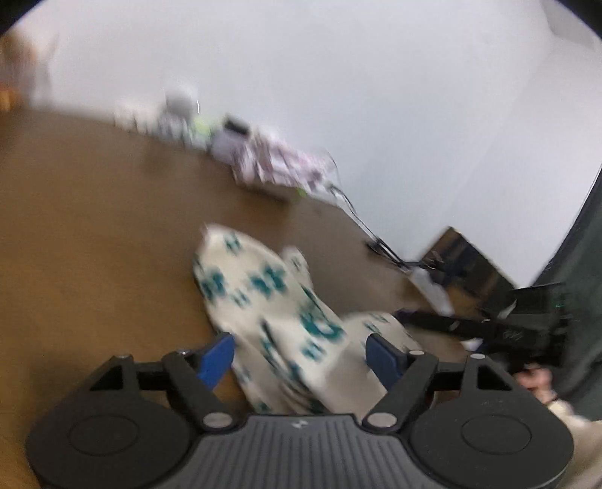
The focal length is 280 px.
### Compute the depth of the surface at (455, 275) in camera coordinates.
Looks like 988 mm.

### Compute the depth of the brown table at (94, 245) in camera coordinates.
Looks like 222 mm.

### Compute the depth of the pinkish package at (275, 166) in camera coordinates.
Looks like 506 mm.

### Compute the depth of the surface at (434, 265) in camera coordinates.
Looks like 749 mm.

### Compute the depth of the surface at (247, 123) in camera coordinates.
Looks like 673 mm.

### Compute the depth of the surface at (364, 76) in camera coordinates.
Looks like 685 mm.

